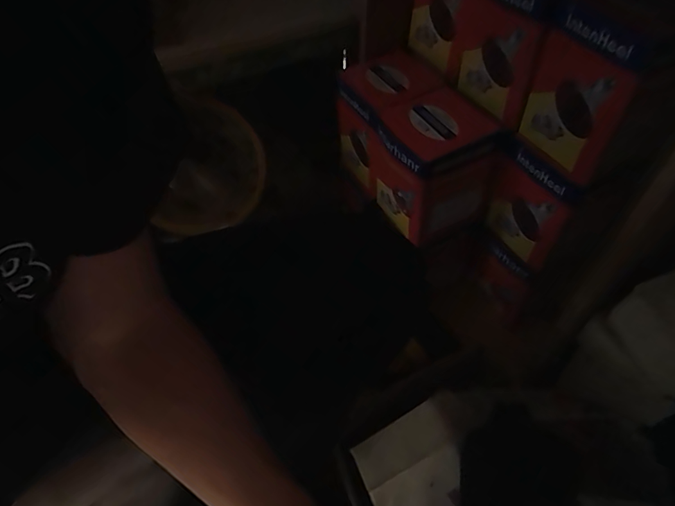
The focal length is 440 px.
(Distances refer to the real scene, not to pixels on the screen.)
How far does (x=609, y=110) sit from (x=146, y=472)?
2.184ft

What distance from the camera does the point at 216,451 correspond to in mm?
353

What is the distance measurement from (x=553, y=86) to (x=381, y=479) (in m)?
0.477

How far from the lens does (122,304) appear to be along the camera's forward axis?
0.315m

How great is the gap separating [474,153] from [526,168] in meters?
0.071

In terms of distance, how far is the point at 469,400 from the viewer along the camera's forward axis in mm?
480

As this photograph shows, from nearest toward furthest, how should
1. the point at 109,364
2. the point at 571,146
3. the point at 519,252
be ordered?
the point at 109,364 → the point at 571,146 → the point at 519,252

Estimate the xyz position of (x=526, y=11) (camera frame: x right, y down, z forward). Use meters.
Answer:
(0.203, -0.260, 0.460)

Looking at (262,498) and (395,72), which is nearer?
(262,498)

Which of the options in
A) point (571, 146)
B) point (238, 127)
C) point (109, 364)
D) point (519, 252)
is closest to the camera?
point (109, 364)

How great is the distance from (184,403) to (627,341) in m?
0.438

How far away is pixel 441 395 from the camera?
483 mm

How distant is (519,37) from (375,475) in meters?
0.516

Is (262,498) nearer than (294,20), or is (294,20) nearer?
(262,498)

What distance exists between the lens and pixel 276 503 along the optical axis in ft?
1.162

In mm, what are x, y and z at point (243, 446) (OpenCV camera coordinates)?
(-73, 154, 359)

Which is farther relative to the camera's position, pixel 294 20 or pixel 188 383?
pixel 294 20

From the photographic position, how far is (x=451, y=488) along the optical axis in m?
0.429

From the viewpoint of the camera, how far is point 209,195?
728 mm

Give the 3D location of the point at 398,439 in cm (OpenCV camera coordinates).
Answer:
(7.0, 21.0, 49.4)

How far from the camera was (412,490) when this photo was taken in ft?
1.503

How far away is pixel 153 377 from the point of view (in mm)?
339

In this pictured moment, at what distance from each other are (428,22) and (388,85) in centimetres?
10.4
